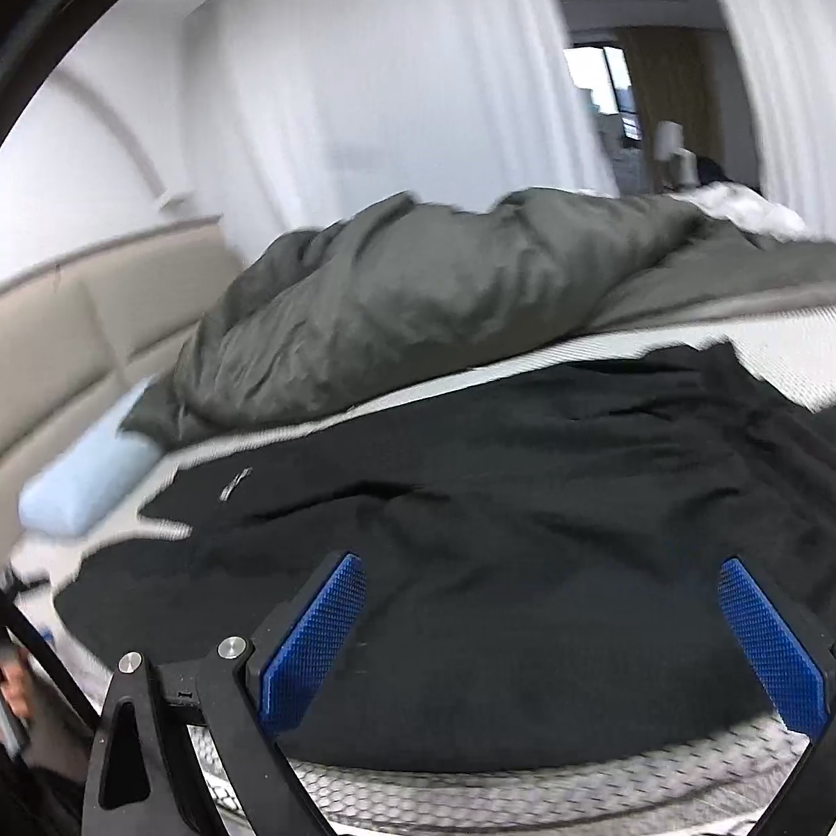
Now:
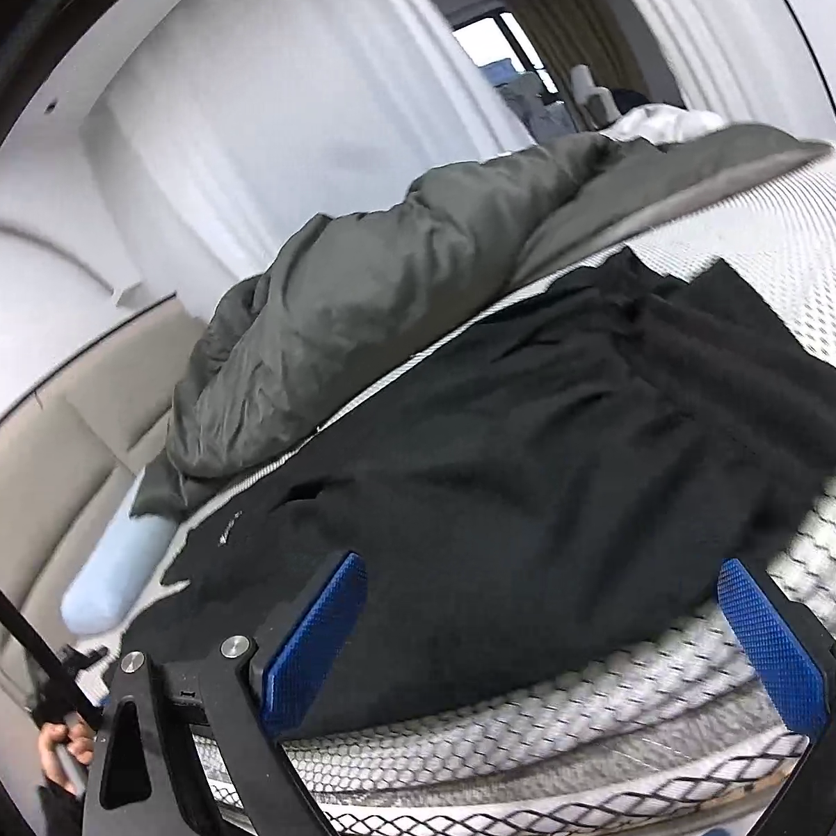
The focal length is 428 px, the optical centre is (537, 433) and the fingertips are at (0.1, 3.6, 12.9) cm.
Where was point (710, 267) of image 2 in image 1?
[834, 397]
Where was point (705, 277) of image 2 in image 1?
[829, 405]
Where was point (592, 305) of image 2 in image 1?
[711, 396]
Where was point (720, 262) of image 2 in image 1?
out of view
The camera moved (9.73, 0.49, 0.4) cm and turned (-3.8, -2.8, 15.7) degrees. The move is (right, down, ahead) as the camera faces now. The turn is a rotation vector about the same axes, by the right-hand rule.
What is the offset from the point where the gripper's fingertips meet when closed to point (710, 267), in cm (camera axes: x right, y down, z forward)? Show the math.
Match in image 1: (834, 397)
Lens distortion: too large to triangulate
Depth ~ 21.8 cm
Right of the camera ~ 9.9 cm
Down from the camera ~ -9.5 cm
From the fingertips = (right, down, depth) - fingertips = (9.9, -9.5, 21.8) - (0.1, 3.6, 12.9) = (9.8, -13.1, 8.9) cm
Would closing now pinch that exact spot? no
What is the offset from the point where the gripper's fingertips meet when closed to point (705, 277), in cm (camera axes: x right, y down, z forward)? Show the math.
Match in image 1: (829, 405)
Lens distortion: too large to triangulate
Depth ~ 21.8 cm
Right of the camera ~ 9.5 cm
Down from the camera ~ -8.9 cm
From the fingertips = (right, down, depth) - fingertips = (9.5, -8.9, 21.8) - (0.1, 3.6, 12.9) = (9.4, -12.5, 8.9) cm
Would closing now pinch that exact spot? no
